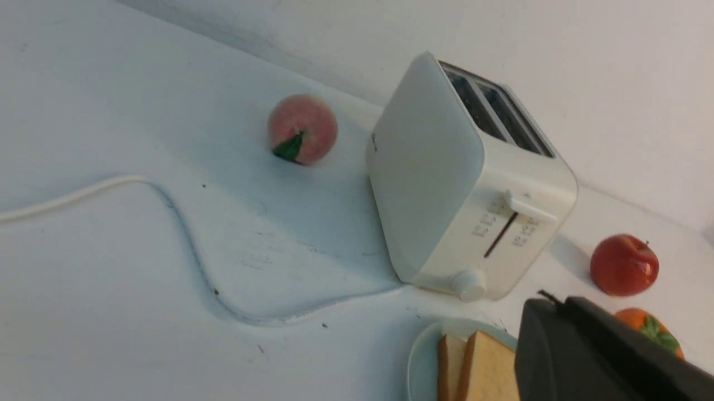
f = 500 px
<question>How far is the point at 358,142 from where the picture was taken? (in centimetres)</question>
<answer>69.2 centimetres or so.</answer>
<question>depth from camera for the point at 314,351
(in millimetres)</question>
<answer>Depth: 395 millimetres.</answer>
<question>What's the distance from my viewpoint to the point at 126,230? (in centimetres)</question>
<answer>39.6 centimetres from the camera.</answer>
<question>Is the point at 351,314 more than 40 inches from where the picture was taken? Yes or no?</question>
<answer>no</answer>
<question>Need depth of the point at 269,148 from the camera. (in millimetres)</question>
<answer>Around 576 millimetres.</answer>
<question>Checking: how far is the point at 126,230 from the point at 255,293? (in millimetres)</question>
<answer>About 111 millimetres.</answer>
